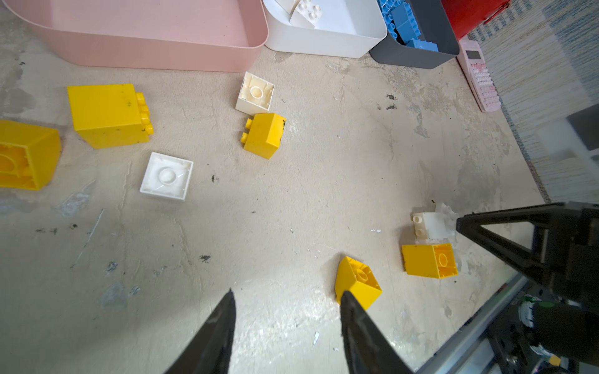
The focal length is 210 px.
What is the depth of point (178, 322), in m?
0.160
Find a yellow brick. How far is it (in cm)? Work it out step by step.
Pixel: (358, 281)
Opposite edges: (336, 278), (380, 288)
Size in the image = sqrt((380 - 336)**2 + (288 - 278)**2) = 45 px
Physical size ~ 4.2 cm
Depth = focal length * physical size / size in the image = 210 * 4.2 / 45 = 19.6 cm
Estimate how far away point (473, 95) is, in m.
0.439
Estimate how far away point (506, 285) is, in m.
0.324
